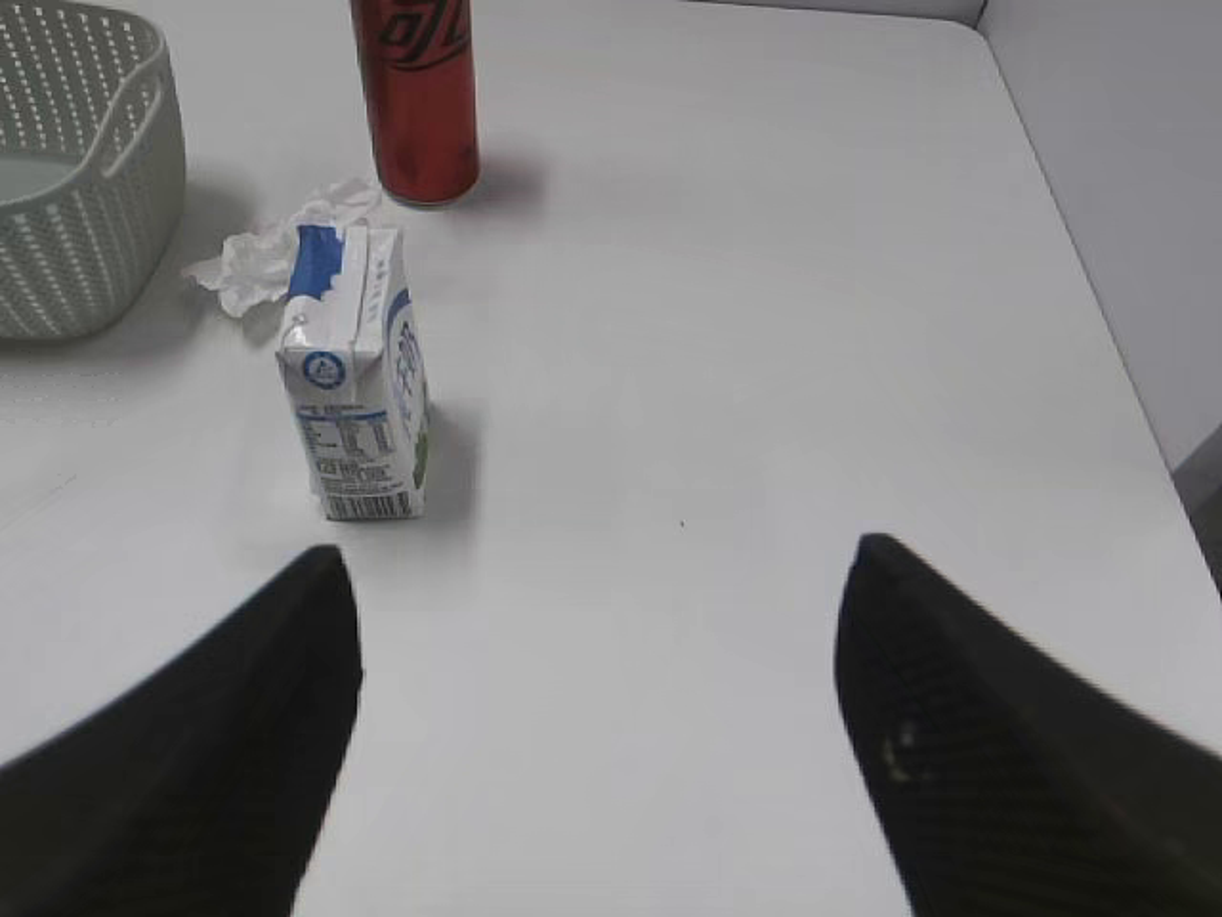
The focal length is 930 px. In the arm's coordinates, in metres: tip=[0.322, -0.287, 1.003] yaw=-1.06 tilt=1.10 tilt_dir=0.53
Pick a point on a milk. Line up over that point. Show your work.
Milk: pixel (356, 371)
Going straight down, the gripper lands: below the picture
Error right in the picture ≈ -0.082 m
Error up in the picture ≈ 0.150 m
Picture right, in the arm's axes = (cos(yaw), sin(yaw)) = (cos(-1.06), sin(-1.06)) = (0.489, -0.872)
Picture up, in the arm's axes = (-sin(yaw), cos(yaw)) = (0.872, 0.489)
Move = error right × picture right + error up × picture up = -0.082 × (0.489, -0.872) + 0.150 × (0.872, 0.489) = (0.091, 0.145) m
New position = tip + move = (0.322, -0.287) + (0.091, 0.145) = (0.413, -0.142) m
Distance to move = √(0.091² + 0.145²) = 0.171 m
Lined up before moving (within 0.02 m)? 0.171 ≥ 0.02, so no
